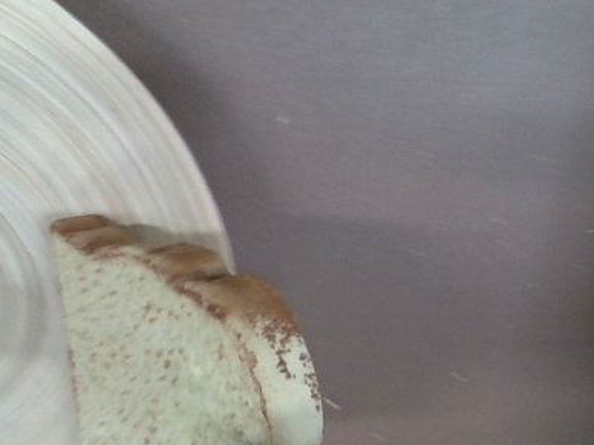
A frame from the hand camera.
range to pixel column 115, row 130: 23 cm
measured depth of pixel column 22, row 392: 26 cm
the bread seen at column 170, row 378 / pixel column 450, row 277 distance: 18 cm
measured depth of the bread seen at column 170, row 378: 18 cm
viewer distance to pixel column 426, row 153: 29 cm
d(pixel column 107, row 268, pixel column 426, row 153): 16 cm
